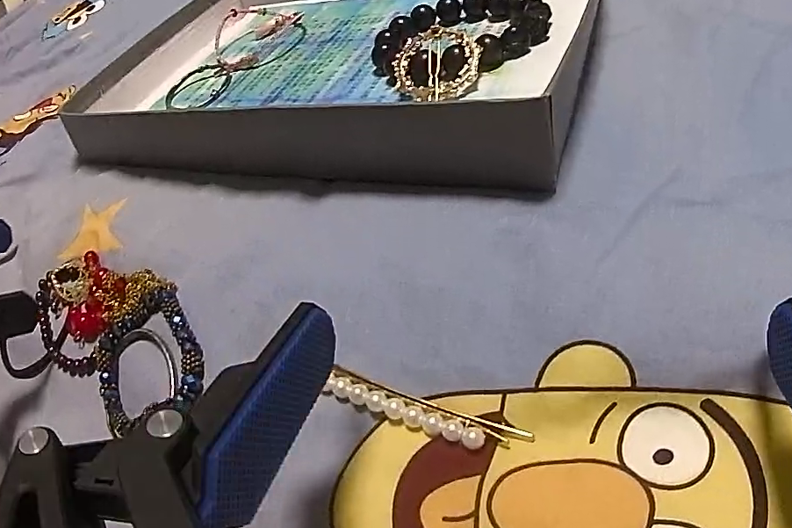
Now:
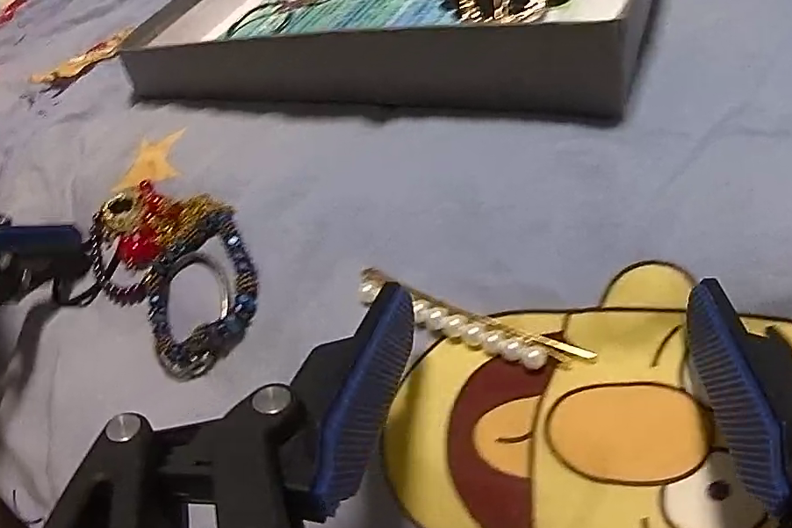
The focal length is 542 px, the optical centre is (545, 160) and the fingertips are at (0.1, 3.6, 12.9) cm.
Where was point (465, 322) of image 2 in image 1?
[405, 405]
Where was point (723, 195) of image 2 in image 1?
[655, 270]
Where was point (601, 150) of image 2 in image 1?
[533, 227]
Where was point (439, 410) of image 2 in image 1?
[385, 491]
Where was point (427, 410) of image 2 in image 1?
[373, 491]
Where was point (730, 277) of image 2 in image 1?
[663, 354]
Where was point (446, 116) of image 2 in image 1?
[381, 192]
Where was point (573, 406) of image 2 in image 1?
[515, 484]
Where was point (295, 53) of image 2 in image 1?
[231, 126]
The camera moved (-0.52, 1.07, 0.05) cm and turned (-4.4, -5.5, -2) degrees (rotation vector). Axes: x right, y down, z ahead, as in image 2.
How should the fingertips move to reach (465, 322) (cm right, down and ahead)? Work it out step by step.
In image 1: (405, 405)
Lens distortion: too large to triangulate
Depth ≈ 13.6 cm
Right of the camera ≈ -2.1 cm
Down from the camera ≈ 4.2 cm
From the fingertips = (right, down, depth) − fingertips = (-2.1, 4.2, 13.6) − (0.1, 3.6, 12.9) = (-2.2, 0.6, 0.7) cm
If I closed now, would that point be between the fingertips? maybe
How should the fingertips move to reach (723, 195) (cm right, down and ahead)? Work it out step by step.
In image 1: (655, 270)
Lens distortion: small
With the camera's turn undone = (655, 270) rotated by (4.4, 5.5, 2) degrees = (705, 234)
Shift in y = 234 − 195 = 39 px
Pixels from centre = 234 − 160 = 74 px
Depth = (focal length × move down − pixels from centre × move ahead) ÷ shift = (542 × 1.07 − 74 × 0.05) ÷ 39 = (579.94 − 3.7) ÷ 39 = 576.24 ÷ 39 = 14.8 cm
Right of the camera ≈ 5.1 cm
Down from the camera ≈ 1.0 cm
From the fingertips = (right, down, depth) − fingertips = (5.1, 1.0, 14.8) − (0.1, 3.6, 12.9) = (5.0, -2.6, 1.9) cm
If I closed now, would that point be between the fingertips? no
